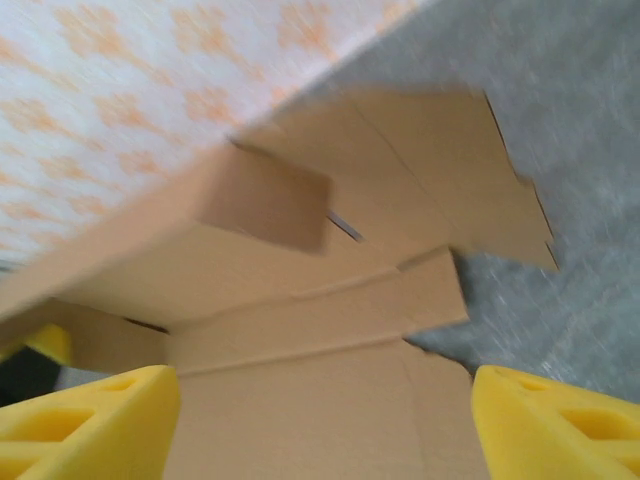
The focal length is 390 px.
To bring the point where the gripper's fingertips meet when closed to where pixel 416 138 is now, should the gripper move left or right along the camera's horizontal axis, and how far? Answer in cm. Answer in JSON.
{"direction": "right", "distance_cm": 3.7}

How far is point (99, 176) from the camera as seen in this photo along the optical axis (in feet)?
1.718

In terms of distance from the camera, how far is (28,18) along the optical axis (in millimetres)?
326

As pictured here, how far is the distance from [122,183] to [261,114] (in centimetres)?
24.8

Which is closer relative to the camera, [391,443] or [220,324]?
[391,443]

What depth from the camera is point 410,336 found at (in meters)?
0.262

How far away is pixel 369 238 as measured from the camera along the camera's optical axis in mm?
246

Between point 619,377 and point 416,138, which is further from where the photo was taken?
point 619,377

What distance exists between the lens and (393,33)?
342 millimetres

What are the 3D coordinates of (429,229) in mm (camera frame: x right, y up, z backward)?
(62, 4, -231)

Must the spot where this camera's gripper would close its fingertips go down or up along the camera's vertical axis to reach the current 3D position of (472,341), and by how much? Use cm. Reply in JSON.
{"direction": "down", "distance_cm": 2.9}

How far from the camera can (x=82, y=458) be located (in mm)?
59

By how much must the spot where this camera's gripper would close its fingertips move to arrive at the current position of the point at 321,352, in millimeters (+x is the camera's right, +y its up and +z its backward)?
(-2, -54, -209)

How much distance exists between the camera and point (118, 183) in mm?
545

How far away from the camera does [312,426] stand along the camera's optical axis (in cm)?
29.0

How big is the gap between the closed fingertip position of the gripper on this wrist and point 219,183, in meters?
0.094

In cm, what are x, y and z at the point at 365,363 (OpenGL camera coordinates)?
(2.9, -9.0, -27.7)

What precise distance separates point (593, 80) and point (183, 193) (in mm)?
243

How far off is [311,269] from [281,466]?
0.154 metres

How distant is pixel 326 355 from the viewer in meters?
0.298

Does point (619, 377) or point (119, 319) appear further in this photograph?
point (119, 319)

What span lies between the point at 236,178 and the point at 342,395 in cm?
19.1

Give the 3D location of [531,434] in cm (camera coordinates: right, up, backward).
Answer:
(3.7, -3.5, -6.9)

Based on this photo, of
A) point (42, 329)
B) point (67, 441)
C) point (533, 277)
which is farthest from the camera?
point (42, 329)

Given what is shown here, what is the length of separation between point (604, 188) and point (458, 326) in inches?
4.47

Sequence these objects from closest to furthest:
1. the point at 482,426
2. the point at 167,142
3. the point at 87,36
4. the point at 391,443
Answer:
1. the point at 482,426
2. the point at 391,443
3. the point at 87,36
4. the point at 167,142
